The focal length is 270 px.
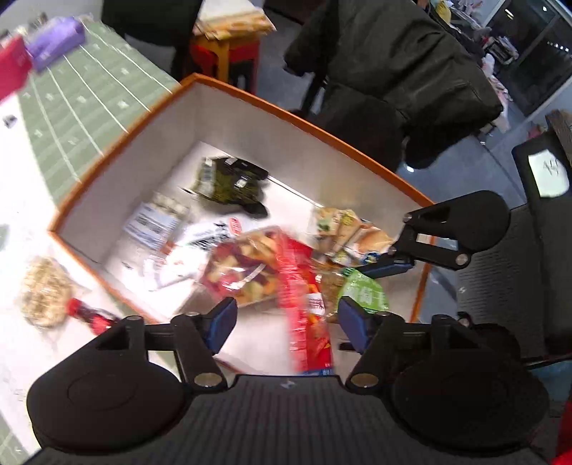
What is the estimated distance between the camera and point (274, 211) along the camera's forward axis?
0.318 meters

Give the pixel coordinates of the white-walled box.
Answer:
(247, 118)

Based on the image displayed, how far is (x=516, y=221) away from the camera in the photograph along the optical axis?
106 millimetres

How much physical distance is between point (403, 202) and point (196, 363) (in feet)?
0.800

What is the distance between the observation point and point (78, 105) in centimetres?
30.9

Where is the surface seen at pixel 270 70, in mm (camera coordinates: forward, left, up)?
(1450, 102, 1071)

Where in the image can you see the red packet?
(304, 304)

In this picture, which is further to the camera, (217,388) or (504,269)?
(504,269)

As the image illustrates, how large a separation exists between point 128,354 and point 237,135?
10.70 inches

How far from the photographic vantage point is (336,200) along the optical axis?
30.4cm

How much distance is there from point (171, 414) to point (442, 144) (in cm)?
76.8

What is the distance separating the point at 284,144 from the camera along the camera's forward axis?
0.877ft

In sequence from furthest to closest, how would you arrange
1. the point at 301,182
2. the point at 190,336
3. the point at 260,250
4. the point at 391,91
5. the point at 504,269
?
the point at 391,91 → the point at 301,182 → the point at 260,250 → the point at 504,269 → the point at 190,336

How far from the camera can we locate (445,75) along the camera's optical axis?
0.421 metres

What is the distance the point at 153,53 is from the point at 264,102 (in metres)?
0.604

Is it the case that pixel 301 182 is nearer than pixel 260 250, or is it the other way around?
pixel 260 250

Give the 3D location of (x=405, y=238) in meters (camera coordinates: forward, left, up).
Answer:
(0.181, -0.086, 0.000)

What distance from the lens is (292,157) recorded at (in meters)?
0.280

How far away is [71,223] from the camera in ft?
0.561
